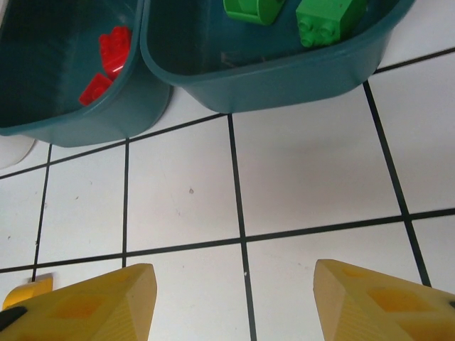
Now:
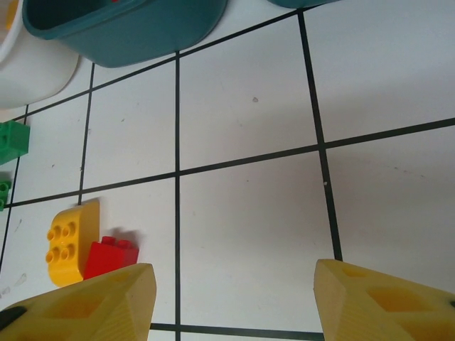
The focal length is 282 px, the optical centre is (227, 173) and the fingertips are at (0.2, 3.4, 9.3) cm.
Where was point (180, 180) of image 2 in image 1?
[127, 262]
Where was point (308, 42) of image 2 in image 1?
[235, 142]
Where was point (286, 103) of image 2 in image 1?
[216, 196]
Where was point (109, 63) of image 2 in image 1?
[66, 144]
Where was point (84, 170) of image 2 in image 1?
[39, 244]
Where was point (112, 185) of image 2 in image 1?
[65, 261]
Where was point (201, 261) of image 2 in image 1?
out of view
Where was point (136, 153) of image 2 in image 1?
[88, 232]
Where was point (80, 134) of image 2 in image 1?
[37, 207]
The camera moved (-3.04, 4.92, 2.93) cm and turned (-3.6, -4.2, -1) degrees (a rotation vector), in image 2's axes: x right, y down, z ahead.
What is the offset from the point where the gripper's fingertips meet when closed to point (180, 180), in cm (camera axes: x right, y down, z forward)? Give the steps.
In image 1: (127, 262)
Lens distortion: small
Corrected for the turn = (127, 262) rotated by (3.6, 4.2, 1) degrees = (150, 240)
Shift in y = 240 - 180 = 60 px
Pixels from centre = 240 - 173 = 67 px
Depth = (focal length * move down - pixels from centre * move ahead) / shift = (282 * 4.92 - 67 * 2.93) / 60 = (1387.44 - 196.31) / 60 = 1191.13 / 60 = 19.9 cm
Right of the camera = (x - centre x) * depth / focal length = (180 - 227) * 19.9 / 282 = -3.3 cm
Down from the camera = (y - centre y) * depth / focal length = (180 - 173) * 19.9 / 282 = 0.5 cm
From the fingertips = (right, down, depth) - fingertips = (-3.3, 0.5, 19.9) - (0.2, 3.4, 9.3) = (-3.5, -2.9, 10.6) cm
Between the fingers? no
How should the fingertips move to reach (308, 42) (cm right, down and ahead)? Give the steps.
In image 1: (235, 142)
Lens distortion: small
Corrected for the turn = (235, 142) rotated by (3.6, 4.2, 1) degrees = (257, 124)
Shift in y = 124 - 42 = 82 px
Pixels from centre = 124 - 173 = -49 px
Depth = (focal length * move down - pixels from centre * move ahead) / shift = (282 * 4.92 - (-49) * 2.93) / 82 = (1387.44 - (-143.57)) / 82 = 1531.01 / 82 = 18.7 cm
Right of the camera = (x - centre x) * depth / focal length = (308 - 227) * 18.7 / 282 = 5.4 cm
Down from the camera = (y - centre y) * depth / focal length = (42 - 173) * 18.7 / 282 = -8.7 cm
From the fingertips = (right, down, depth) - fingertips = (5.4, -8.7, 18.7) - (0.2, 3.4, 9.3) = (5.2, -12.1, 9.4) cm
Between the fingers? no
